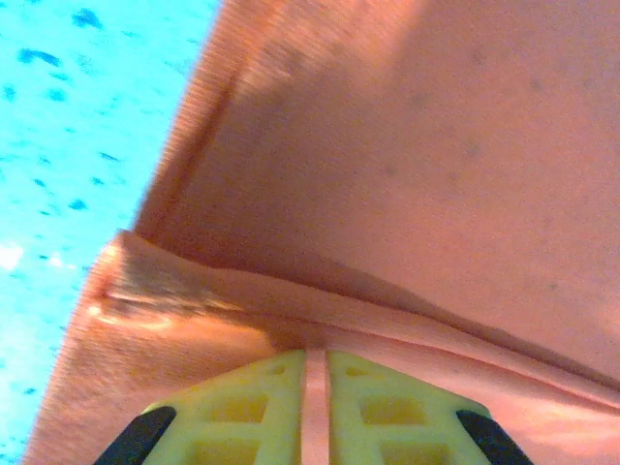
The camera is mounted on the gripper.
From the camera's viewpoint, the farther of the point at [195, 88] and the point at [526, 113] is the point at [526, 113].
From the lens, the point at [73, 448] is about 9.5 centimetres away.
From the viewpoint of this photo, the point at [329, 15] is 7.6 centimetres away.
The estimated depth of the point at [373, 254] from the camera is 10.5 centimetres.
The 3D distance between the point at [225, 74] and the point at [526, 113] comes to 8.2 centimetres.
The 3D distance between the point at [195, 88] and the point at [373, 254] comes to 6.2 centimetres.
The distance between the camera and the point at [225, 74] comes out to 7.4 centimetres.
